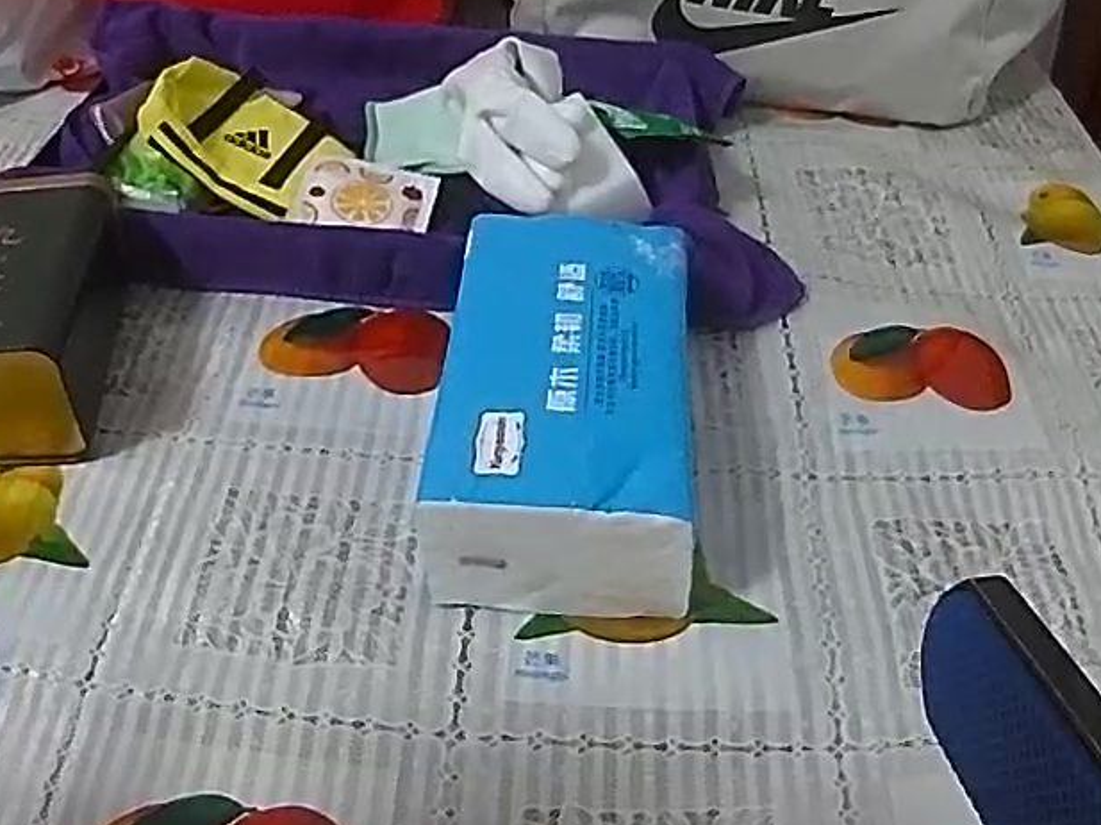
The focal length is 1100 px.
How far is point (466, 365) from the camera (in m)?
0.381
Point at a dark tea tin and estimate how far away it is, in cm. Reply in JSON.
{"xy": [0, 327], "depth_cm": 39.3}
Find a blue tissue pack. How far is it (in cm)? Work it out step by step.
Pixel: (562, 408)
Edges: (433, 401), (692, 429)
Size in the image = sqrt((692 - 433)**2 + (429 - 401)**2) = 261 px
Physical size ~ 8.6 cm
Distance = focal length * physical size / size in the image = 1100 * 8.6 / 261 = 36.2 cm
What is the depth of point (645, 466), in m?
0.340
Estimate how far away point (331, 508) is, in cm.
40.3
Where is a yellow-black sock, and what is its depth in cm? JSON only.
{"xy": [232, 131], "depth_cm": 54.7}
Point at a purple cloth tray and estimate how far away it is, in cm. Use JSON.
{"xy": [241, 256], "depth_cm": 49.2}
